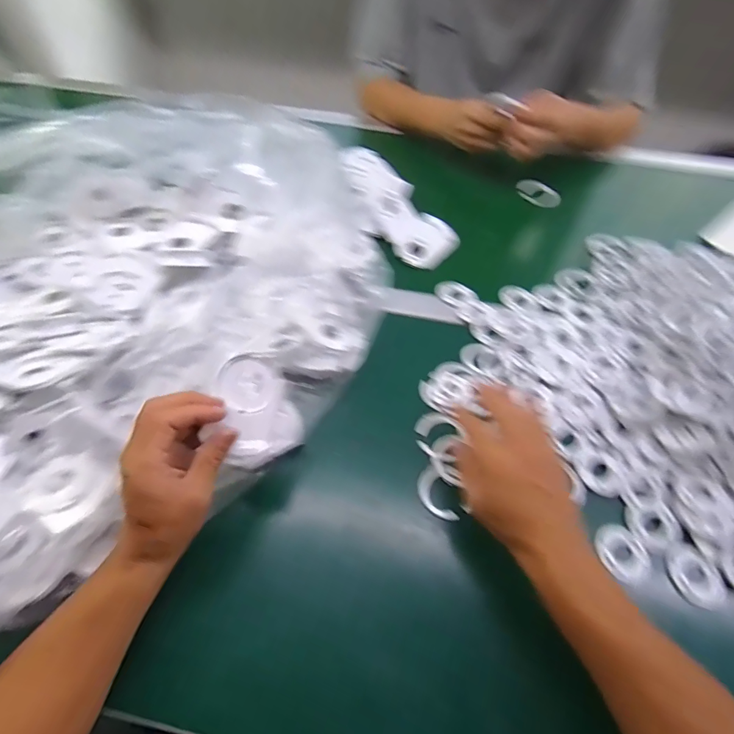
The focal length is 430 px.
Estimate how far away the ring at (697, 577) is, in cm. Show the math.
Endpoints: (667, 558), (725, 602)
Physical span ≈ 6.6 cm
Span in pixels = √((725 - 667)² + (602 - 558)²) = 73 px
Depth = focal length · physical span / span in pixels = 430 · 6.6 / 73 = 38.9 cm
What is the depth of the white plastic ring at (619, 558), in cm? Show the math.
Endpoints: (603, 525), (641, 581)
Physical span ≈ 6.3 cm
Span in pixels = √((641 - 603)² + (581 - 525)²) = 68 px
Depth = focal length · physical span / span in pixels = 430 · 6.3 / 68 = 39.8 cm
